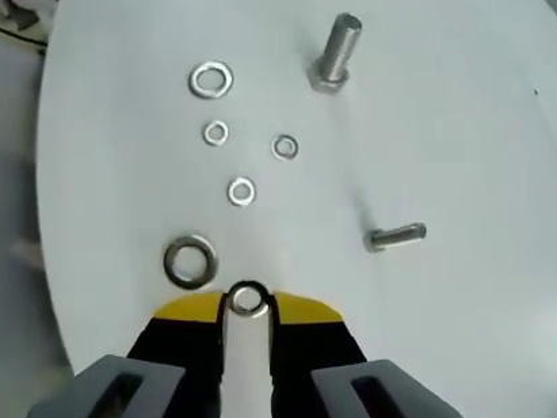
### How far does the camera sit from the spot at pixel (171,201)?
It's roughly 181 mm from the lens.

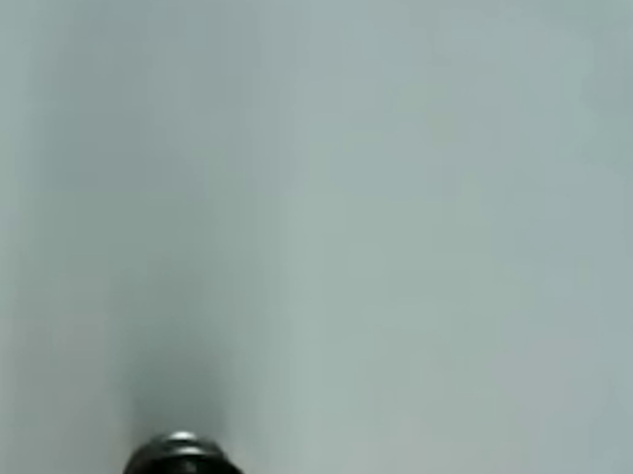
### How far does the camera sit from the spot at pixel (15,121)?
It's roughly 172 mm from the lens.

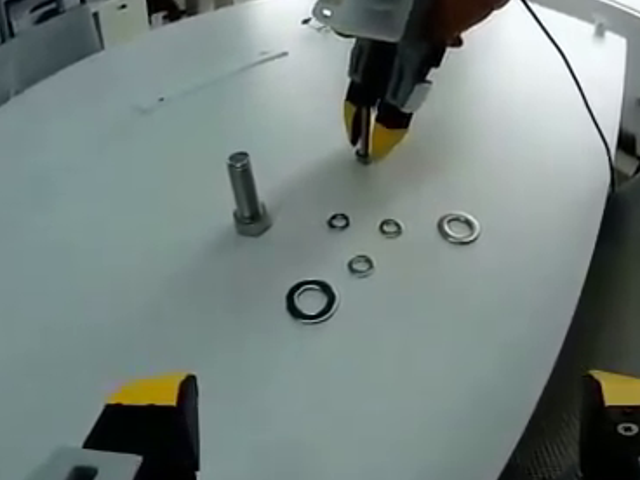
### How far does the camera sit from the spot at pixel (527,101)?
It's roughly 470 mm from the lens.

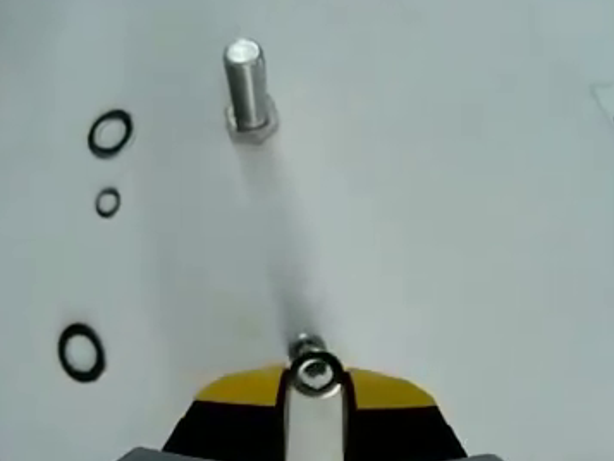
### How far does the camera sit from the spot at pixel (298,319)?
It's roughly 189 mm from the lens.

